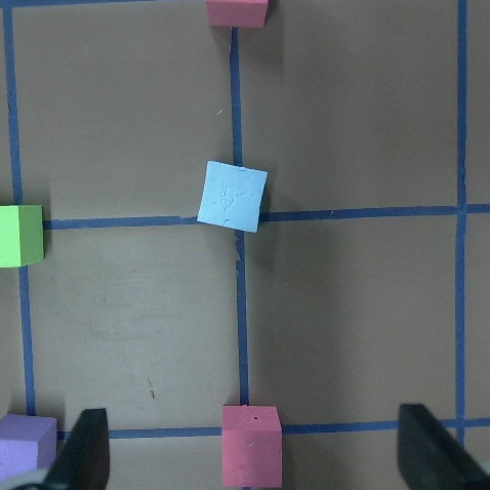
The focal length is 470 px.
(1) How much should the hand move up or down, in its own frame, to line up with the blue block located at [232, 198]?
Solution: up by 3 in
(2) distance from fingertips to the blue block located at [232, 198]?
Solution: 13 in
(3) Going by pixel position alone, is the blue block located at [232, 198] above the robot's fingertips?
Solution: yes
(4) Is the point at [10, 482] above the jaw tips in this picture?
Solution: no
